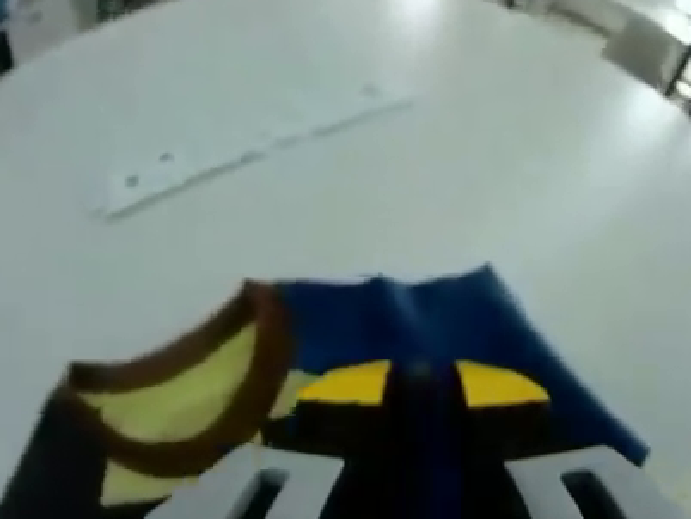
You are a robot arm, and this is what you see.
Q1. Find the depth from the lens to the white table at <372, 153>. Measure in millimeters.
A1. 270 millimeters

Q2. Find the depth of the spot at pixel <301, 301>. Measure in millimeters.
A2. 190 millimeters

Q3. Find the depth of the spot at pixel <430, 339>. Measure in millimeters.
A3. 178 millimeters

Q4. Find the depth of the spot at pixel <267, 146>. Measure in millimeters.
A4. 273 millimeters

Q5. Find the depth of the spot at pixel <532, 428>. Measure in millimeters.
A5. 68 millimeters

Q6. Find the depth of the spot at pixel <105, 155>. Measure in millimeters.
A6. 270 millimeters

